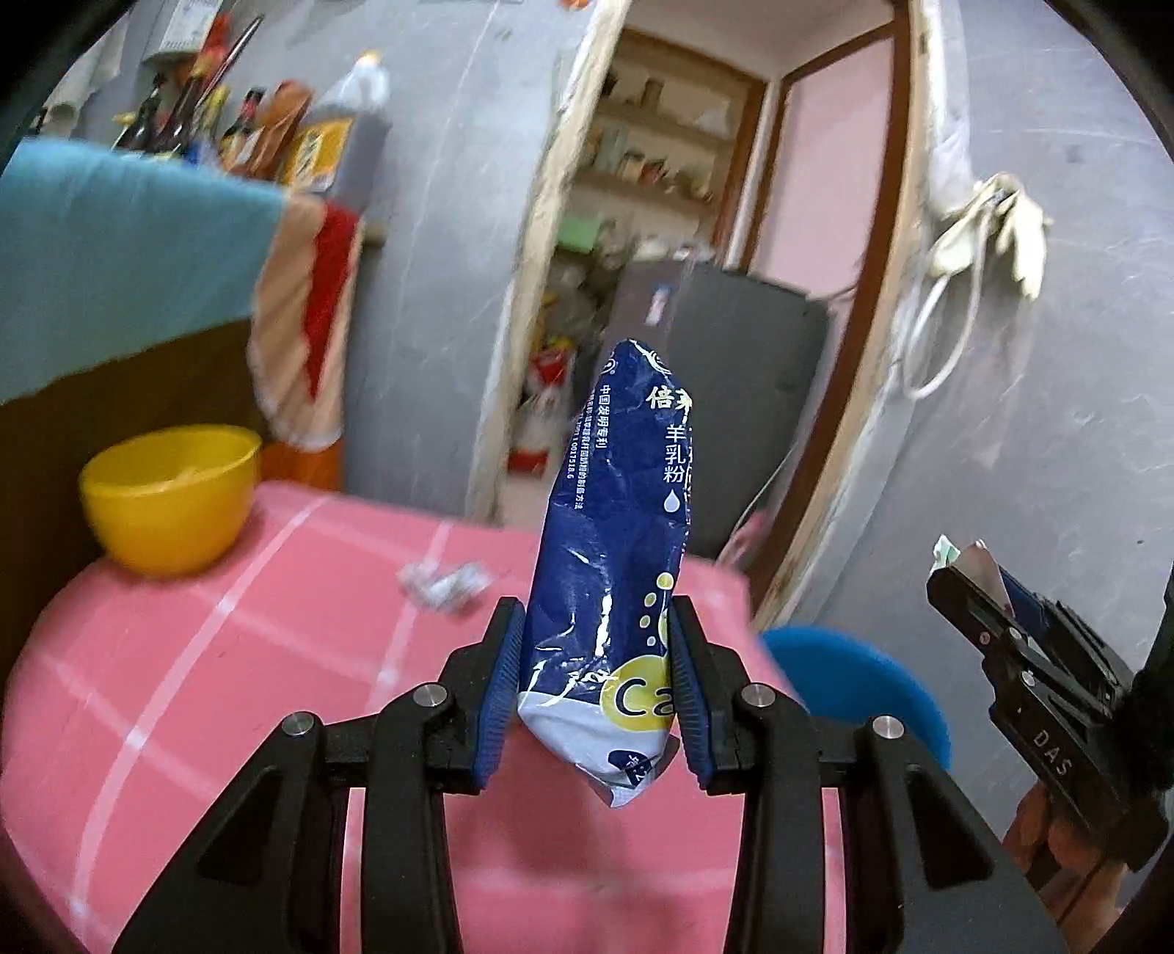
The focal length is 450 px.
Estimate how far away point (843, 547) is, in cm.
93.0
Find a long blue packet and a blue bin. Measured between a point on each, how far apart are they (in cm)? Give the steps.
Long blue packet: pixel (596, 690), depth ≈ 10.3 cm
Blue bin: pixel (841, 677), depth ≈ 45.3 cm
Difference across the image ≈ 35.1 cm
Depth difference = 45.3 - 10.3 = 35.0 cm
Distance = √(difference across the image² + depth difference²) = √(35.1² + 35.0²) = 49.6 cm
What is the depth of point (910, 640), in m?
0.712
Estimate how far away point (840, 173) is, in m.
1.032
